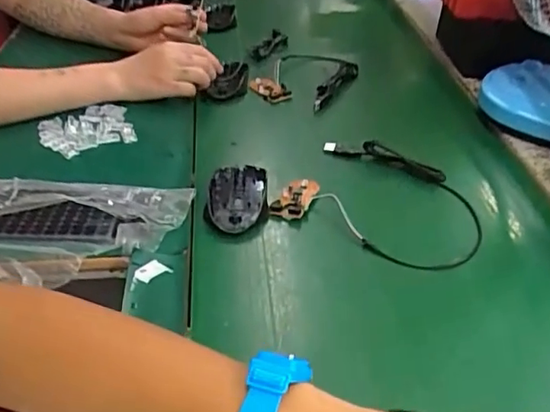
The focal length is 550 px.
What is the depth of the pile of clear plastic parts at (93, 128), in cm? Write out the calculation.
Edges: (39, 143), (128, 121)
Real size ≈ 11.1 cm
Size in the image = √((128 - 39)² + (143 - 121)²) = 92 px
Depth = focal length × real size / size in the image = 550 × 11.1 / 92 = 66.4 cm
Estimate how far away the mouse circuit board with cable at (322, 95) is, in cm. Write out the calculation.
Edges: (249, 87), (358, 68)
Real size ≈ 16.7 cm
Size in the image = √((358 - 249)² + (87 - 68)²) = 111 px
Depth = focal length × real size / size in the image = 550 × 16.7 / 111 = 82.7 cm
